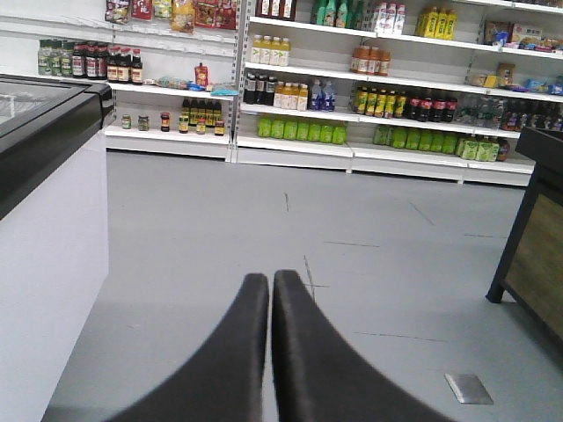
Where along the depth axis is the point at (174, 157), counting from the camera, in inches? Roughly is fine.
It's 124 inches away.
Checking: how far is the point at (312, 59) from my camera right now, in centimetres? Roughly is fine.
Maybe 339 centimetres.
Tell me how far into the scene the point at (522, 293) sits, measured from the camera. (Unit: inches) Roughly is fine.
I'd say 67 inches.
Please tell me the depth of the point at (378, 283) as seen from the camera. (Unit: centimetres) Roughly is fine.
Looks like 190 centimetres.
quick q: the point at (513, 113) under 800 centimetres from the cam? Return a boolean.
True
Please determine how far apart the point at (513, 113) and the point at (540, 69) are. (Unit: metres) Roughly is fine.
0.56 metres
